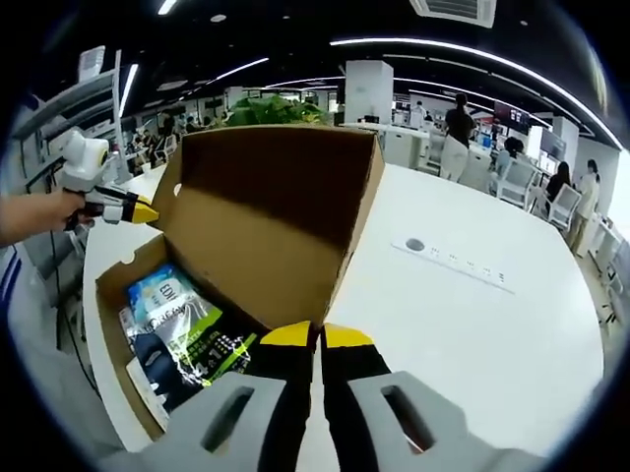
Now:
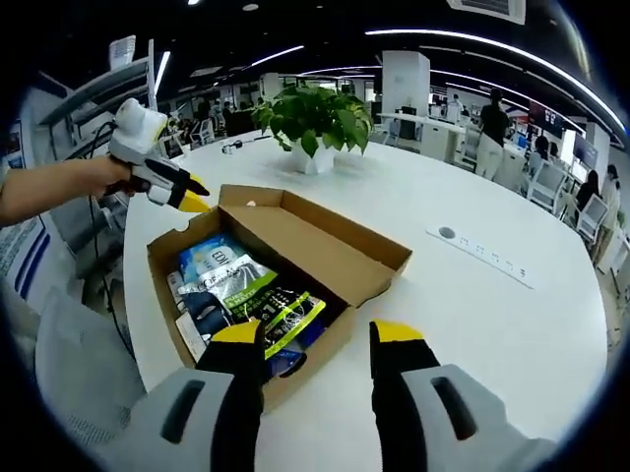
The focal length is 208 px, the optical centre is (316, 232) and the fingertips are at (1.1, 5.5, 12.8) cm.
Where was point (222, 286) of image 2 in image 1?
[168, 327]
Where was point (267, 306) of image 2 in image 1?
[213, 351]
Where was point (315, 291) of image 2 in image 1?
[260, 332]
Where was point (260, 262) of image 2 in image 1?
[205, 297]
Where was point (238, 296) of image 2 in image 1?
[183, 339]
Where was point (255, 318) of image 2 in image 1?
[201, 365]
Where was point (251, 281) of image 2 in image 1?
[196, 321]
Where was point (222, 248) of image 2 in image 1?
[170, 280]
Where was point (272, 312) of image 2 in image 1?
[218, 358]
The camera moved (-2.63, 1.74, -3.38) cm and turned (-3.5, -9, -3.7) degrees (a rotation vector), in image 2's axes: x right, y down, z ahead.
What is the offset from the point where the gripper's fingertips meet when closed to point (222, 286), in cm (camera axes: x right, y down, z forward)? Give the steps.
Same point in image 1: (168, 327)
Lens distortion: too large to triangulate
Depth ~ 23.5 cm
Right of the camera ~ -11.6 cm
Down from the camera ~ 6.8 cm
Offset = (right, down, depth) - fingertips = (-11.6, 6.8, 23.5) - (1.1, 5.5, 12.8) = (-12.7, 1.3, 10.7) cm
Would closing now pinch that exact spot? no
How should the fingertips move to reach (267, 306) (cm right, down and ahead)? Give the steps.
Same point in image 1: (213, 351)
Lens distortion: too large to triangulate
Depth ~ 20.4 cm
Right of the camera ~ -5.1 cm
Down from the camera ~ 7.8 cm
Offset = (right, down, depth) - fingertips = (-5.1, 7.8, 20.4) - (1.1, 5.5, 12.8) = (-6.2, 2.3, 7.6) cm
Would closing now pinch that exact spot? no
